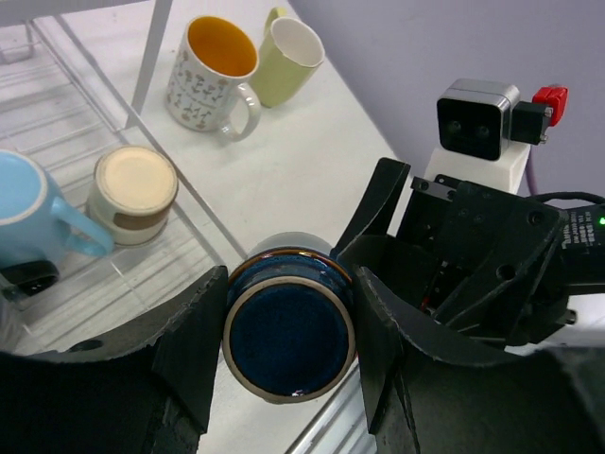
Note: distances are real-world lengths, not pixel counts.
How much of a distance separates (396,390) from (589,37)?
2.012ft

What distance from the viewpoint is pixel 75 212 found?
27.9 cm

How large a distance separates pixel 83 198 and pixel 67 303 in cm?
11.5

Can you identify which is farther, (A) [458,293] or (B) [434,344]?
(A) [458,293]

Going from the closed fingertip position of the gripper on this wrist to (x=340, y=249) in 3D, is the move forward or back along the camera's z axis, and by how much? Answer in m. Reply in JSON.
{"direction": "forward", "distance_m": 0.077}

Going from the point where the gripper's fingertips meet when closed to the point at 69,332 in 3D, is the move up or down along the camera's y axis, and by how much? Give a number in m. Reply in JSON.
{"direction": "down", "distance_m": 0.077}

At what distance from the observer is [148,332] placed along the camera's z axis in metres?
0.084

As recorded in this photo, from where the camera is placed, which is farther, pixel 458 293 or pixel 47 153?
pixel 47 153

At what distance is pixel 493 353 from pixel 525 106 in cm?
19.3

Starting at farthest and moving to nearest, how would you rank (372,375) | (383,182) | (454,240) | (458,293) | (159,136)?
(159,136) → (383,182) → (454,240) → (458,293) → (372,375)

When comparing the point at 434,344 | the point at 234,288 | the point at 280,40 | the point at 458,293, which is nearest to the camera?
the point at 434,344

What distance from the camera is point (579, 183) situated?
1.894ft

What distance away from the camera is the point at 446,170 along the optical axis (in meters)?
0.250

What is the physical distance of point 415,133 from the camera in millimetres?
712

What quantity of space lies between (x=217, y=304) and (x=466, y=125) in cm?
18.4

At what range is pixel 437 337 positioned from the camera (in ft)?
0.261

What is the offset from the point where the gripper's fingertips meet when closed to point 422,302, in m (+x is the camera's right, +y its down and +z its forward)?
(0.081, 0.022, 0.087)

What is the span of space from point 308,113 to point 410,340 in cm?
59.2

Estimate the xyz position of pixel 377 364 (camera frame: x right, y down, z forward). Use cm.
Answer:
(1.9, 3.7, 10.1)

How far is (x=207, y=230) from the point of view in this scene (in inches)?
18.36

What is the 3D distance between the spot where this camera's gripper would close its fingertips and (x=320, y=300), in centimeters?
2.0

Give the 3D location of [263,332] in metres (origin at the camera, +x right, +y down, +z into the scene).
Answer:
(-0.017, 0.038, 0.136)

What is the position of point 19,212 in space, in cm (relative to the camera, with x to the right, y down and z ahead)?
(-19.3, -1.2, 24.4)

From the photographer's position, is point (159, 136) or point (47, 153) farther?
point (159, 136)

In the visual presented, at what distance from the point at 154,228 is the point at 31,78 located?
0.252 metres

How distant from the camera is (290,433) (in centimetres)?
43.6

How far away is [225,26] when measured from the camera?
0.436m
